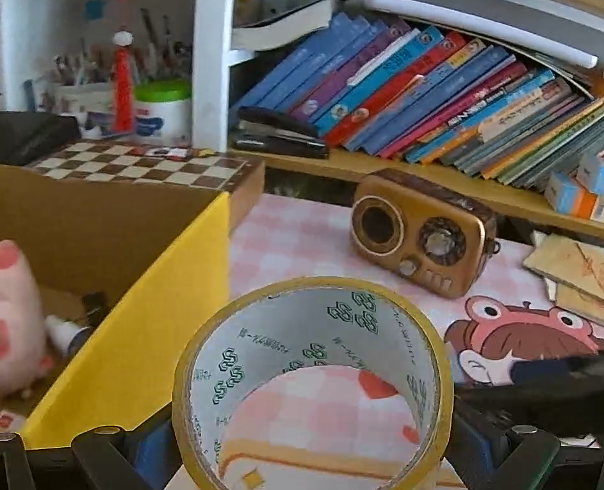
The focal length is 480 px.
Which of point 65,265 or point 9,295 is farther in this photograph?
point 65,265

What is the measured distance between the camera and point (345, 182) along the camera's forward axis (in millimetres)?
613

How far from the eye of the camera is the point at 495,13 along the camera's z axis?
0.585 meters

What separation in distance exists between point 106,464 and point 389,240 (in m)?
0.391

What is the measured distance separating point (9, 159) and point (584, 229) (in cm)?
76.2

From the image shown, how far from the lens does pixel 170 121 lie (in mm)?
663

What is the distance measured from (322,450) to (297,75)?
0.493 meters

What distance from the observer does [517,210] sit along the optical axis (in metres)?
0.572

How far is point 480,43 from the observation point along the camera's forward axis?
54.9cm

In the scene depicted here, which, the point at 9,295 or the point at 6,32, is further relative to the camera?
the point at 6,32

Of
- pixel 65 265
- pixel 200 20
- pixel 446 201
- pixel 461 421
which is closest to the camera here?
pixel 461 421

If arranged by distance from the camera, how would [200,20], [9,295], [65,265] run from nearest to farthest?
[9,295] → [65,265] → [200,20]

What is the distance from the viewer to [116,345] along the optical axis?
0.195 metres

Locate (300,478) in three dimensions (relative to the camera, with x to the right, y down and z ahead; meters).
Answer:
(-0.002, 0.137, 0.257)

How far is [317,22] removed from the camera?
1.779 feet

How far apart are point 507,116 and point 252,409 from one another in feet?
1.649

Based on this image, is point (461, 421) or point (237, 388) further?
point (237, 388)

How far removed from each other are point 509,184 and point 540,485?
61.9 centimetres

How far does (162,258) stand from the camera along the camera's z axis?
234 millimetres

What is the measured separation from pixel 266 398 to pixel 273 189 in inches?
15.80

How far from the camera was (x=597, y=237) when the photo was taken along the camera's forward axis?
574 mm

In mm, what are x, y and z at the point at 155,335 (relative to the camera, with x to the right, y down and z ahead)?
(-76, 46, 236)

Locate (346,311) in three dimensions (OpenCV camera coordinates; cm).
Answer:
(1.4, 2.1, 15.0)
